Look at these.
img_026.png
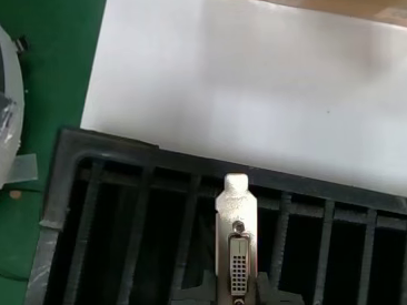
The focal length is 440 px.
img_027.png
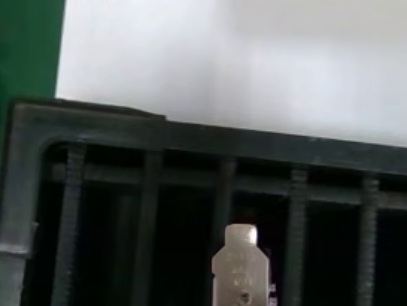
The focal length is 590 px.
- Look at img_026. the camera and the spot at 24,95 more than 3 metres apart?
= No.
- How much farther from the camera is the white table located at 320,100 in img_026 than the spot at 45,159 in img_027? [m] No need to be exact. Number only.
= 0.24
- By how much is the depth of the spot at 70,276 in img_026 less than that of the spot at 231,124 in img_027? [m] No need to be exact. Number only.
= 0.12
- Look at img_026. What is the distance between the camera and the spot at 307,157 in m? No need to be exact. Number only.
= 0.51
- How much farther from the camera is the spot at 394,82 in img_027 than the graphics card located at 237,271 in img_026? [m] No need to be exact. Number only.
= 0.31
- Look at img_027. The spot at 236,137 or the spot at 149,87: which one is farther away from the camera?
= spot at 149,87
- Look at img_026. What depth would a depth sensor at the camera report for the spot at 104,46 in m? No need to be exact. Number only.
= 0.49
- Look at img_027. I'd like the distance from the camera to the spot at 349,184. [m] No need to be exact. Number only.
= 0.32
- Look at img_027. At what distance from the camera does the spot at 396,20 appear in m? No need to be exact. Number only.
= 0.46
